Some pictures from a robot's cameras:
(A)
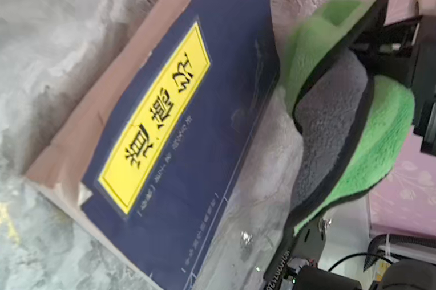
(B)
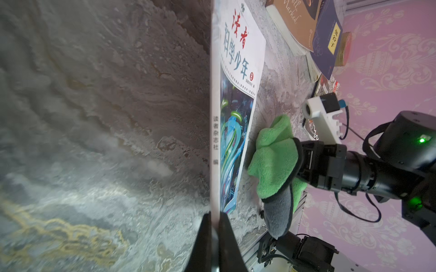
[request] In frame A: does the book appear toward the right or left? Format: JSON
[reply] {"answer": "left"}
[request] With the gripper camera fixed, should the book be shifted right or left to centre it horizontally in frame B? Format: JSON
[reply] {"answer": "left"}
